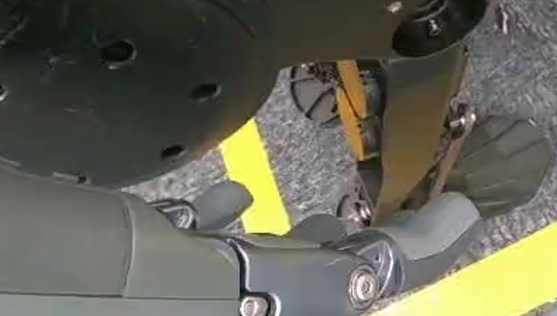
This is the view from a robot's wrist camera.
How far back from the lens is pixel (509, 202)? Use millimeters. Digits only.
548
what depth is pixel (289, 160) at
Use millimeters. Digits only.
688
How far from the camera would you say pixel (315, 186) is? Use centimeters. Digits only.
66.3
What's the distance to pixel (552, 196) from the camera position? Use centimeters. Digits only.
53.6
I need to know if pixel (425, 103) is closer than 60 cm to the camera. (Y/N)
Y
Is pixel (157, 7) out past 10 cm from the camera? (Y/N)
Y
